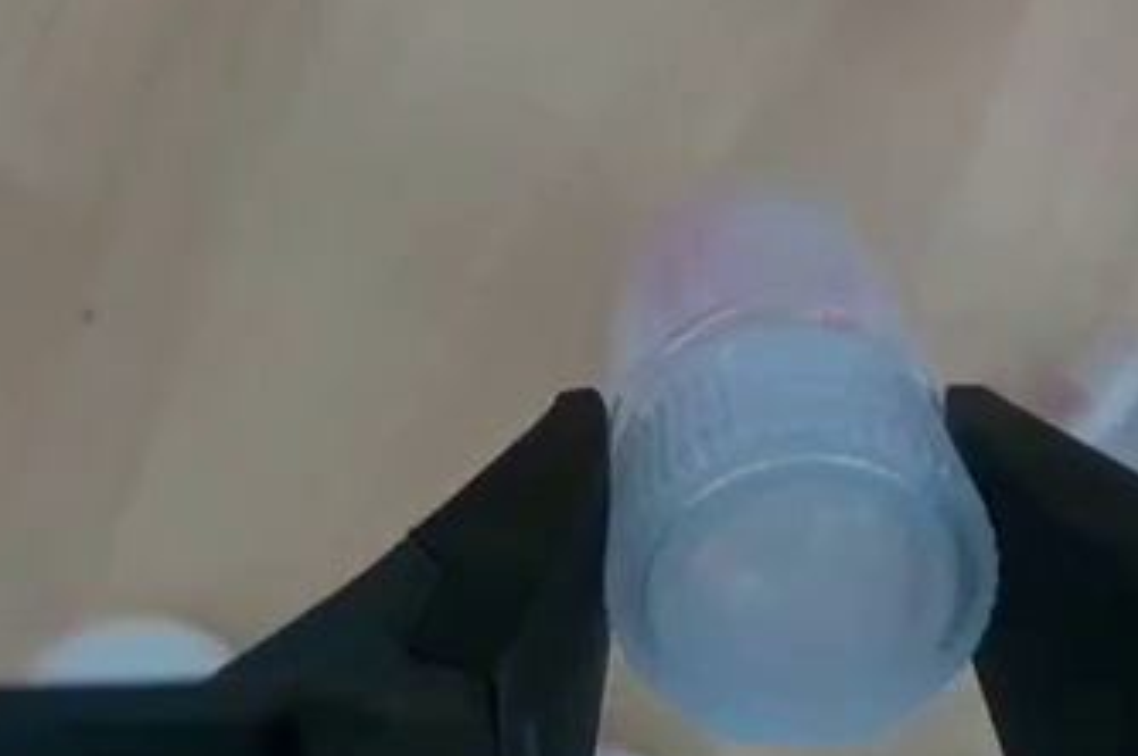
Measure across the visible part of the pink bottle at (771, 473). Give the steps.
True span ~ 2.8 cm
Endpoints: (611, 473), (965, 473)
Apparent span = 965 - 611 = 354 px
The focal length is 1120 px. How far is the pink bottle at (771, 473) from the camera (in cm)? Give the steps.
Distance from the camera = focal length * true span / apparent span = 1120 * 2.8 / 354 = 8.9 cm
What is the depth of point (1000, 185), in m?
0.173
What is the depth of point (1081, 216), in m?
0.176
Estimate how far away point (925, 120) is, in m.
0.171
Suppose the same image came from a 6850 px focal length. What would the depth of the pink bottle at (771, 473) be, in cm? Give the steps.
Distance from the camera = focal length * true span / apparent span = 6850 * 2.8 / 354 = 54.2 cm
